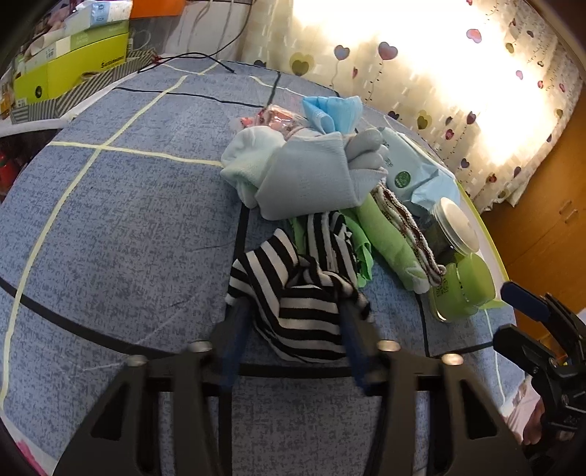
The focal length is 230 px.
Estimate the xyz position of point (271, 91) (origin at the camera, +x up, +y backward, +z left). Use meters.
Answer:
(0.282, -0.340, 0.037)

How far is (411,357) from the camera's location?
2.66 inches

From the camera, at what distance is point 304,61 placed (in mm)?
450

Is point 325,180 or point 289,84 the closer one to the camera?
point 325,180

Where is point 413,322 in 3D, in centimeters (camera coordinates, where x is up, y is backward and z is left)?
(-6.6, -16.4, -10.4)

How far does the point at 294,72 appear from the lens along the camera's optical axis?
1.569ft

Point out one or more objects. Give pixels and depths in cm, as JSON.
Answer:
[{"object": "rolled green towel", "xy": [388, 238], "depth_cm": 16.6}, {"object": "black-and-white striped cloth", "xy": [300, 293], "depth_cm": 10.7}, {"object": "blue face mask", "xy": [330, 110], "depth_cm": 18.1}]

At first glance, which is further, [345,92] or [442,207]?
[345,92]

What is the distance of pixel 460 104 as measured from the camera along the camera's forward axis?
494mm

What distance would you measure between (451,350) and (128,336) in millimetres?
263

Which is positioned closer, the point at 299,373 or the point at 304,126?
the point at 299,373

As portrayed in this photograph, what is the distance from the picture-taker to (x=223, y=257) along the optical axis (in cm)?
14.1

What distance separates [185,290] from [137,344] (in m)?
0.044

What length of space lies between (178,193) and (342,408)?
0.617ft

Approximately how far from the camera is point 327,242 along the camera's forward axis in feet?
0.460

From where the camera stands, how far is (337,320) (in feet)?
0.340

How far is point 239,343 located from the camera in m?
0.085

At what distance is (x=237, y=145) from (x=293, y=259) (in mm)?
108
